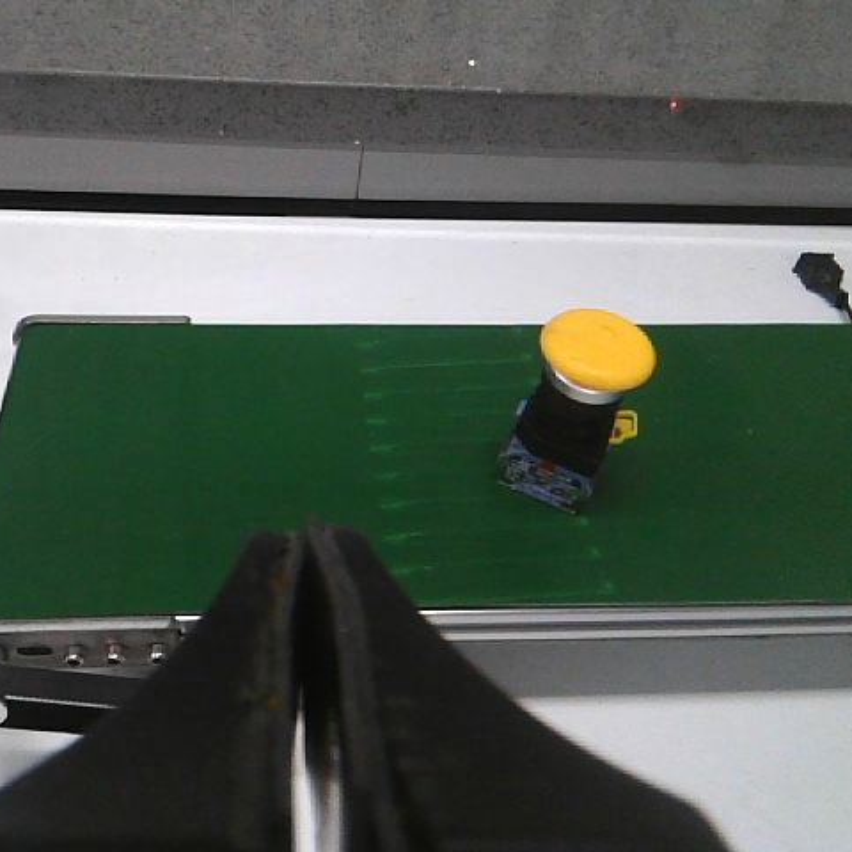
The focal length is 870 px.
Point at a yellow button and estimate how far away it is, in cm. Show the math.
Position in the image: (599, 350)
Edges: (542, 350), (654, 350)
Apparent span = 654 - 542 = 112 px
Physical span ≈ 3.9 cm
Distance = focal length · physical span / apparent span = 870 · 3.9 / 112 = 30.3 cm
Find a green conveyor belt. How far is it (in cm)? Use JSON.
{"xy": [151, 444], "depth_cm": 35.4}
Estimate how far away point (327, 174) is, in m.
0.564
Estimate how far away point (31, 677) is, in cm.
28.8
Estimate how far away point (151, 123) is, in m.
0.529
